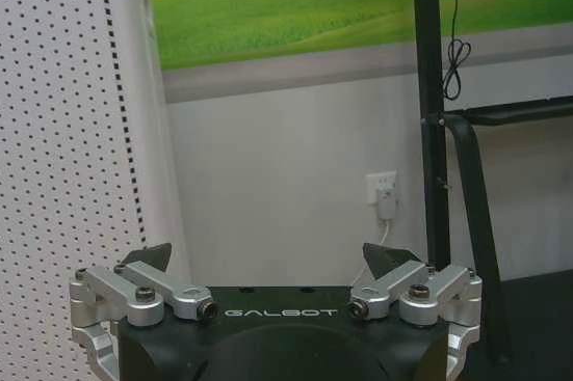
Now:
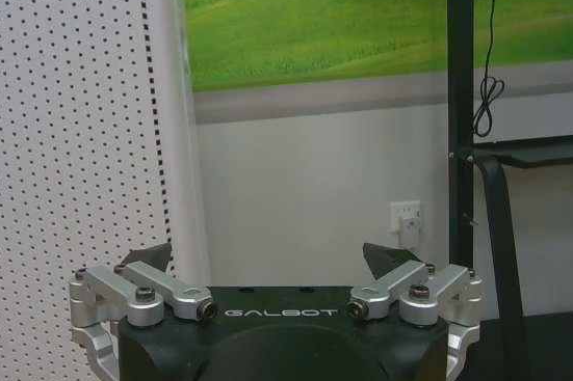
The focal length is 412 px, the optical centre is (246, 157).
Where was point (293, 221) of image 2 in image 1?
[271, 198]
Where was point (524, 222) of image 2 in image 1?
[497, 188]
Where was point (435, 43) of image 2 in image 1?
[402, 13]
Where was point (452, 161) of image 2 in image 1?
[425, 127]
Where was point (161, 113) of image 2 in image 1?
[124, 68]
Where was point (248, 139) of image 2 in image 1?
[221, 116]
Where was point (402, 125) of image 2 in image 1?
[375, 96]
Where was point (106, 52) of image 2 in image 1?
[63, 5]
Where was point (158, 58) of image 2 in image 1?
[118, 11]
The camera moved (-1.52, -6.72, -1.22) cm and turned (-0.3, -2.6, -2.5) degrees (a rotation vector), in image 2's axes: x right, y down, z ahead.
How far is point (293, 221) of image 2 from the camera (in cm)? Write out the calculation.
In image 1: (271, 198)
Lens distortion: small
Without the rotation = (271, 198) rotated by (0.3, 2.6, 2.5) degrees = (288, 197)
Shift in y = 197 - 221 = -24 px
Pixels from centre = 197 - 157 = 40 px
Depth = (focal length * move down - pixels from centre * move ahead) / shift = (412 * (-6.72) - 40 * (-1.22)) / (-24) = (-2768.64 - (-48.8)) / (-24) = -2719.84 / (-24) = 113.3 cm
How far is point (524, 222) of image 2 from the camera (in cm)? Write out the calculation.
In image 1: (497, 188)
Lens distortion: small
Without the rotation = (497, 188) rotated by (0.3, 2.6, 2.5) degrees = (522, 198)
Shift in y = 198 - 222 = -24 px
Pixels from centre = 198 - 157 = 41 px
Depth = (focal length * move down - pixels from centre * move ahead) / shift = (412 * (-6.72) - 41 * (-1.22)) / (-24) = (-2768.64 - (-50.02)) / (-24) = -2718.62 / (-24) = 113.3 cm
